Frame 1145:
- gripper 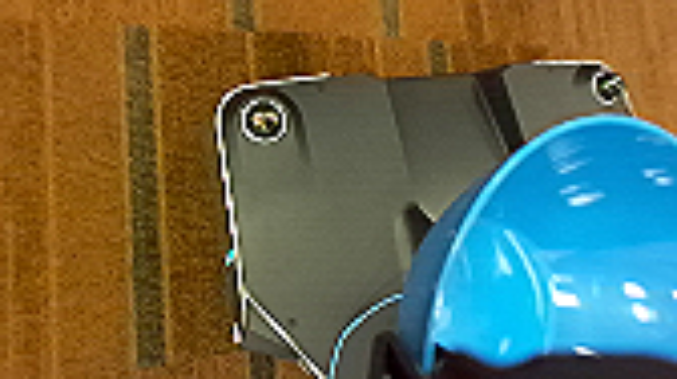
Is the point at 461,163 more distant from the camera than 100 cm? No
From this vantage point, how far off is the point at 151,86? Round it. Roughly 69 cm
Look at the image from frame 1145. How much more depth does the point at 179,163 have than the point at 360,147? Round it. Roughly 22 cm
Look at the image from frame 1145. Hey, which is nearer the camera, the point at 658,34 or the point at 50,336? The point at 50,336
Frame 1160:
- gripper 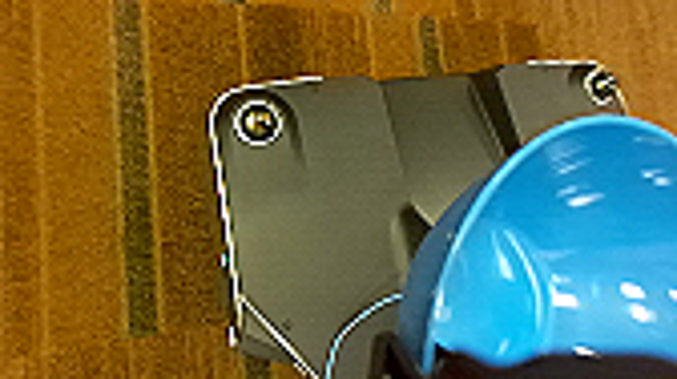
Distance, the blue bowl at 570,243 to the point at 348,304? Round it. Roughly 27 cm
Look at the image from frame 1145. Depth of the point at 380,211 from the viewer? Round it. Roughly 45 cm
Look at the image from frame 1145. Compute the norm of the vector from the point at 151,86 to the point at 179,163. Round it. Roughly 15 cm
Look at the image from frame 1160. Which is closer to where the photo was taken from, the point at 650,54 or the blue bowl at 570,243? The blue bowl at 570,243
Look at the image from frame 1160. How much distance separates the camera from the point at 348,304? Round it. Roughly 41 cm
